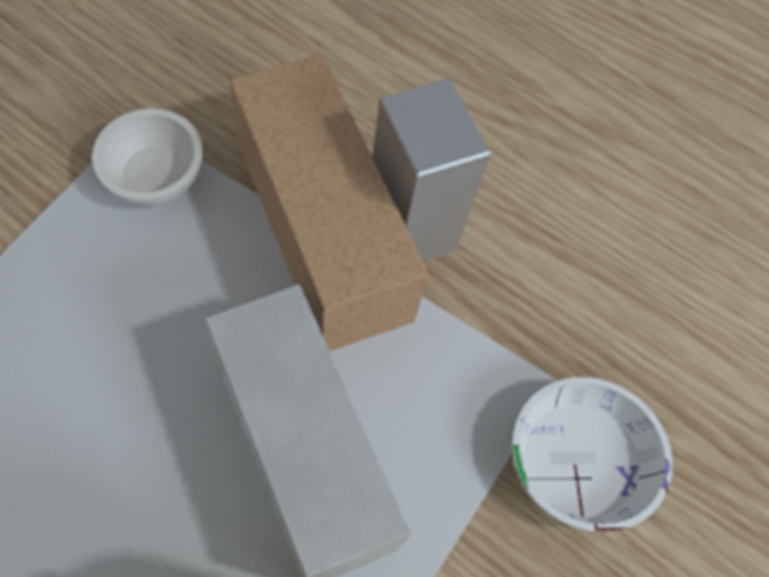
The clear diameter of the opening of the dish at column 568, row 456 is 0.068 m.
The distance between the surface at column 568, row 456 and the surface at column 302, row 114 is 0.218 m.
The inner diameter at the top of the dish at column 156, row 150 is 0.053 m.
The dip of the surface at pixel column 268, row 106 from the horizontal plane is 0 deg.
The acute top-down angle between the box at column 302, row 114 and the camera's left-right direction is 67 deg.
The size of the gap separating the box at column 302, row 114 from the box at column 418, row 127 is 0.004 m.
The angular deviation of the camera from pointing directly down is 27 deg.
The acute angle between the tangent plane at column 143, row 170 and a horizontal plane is 0 deg.
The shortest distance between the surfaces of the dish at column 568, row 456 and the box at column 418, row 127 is 0.094 m.
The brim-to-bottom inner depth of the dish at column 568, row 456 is 0.015 m.
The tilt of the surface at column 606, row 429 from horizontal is 1 deg.
